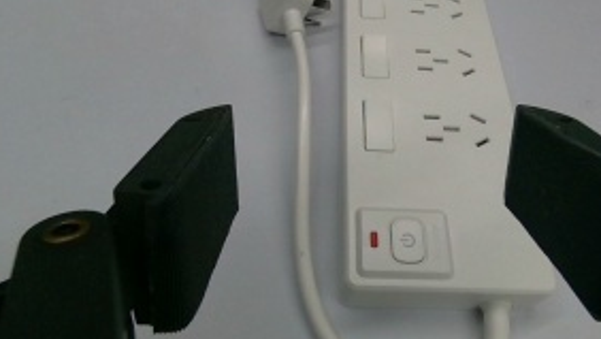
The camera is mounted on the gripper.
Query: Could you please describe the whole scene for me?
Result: A power strip with several sockets and switches lies on a plain, pale surface, with a cable running alongside it. Part of a plug is visible near the top edge, and the two dark jaws of a gripper reach in from the left and right sides.
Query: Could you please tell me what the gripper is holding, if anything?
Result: The gripper does not appear to be holding anything, as its jaws are open.
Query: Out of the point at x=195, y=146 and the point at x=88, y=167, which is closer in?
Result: The point at x=195, y=146, I think.
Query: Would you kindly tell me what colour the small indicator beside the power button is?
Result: The small indicator is red.
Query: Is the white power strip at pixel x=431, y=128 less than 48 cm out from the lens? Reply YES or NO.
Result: YES
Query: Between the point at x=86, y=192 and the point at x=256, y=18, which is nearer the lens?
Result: The point at x=86, y=192 is nearer the lens.
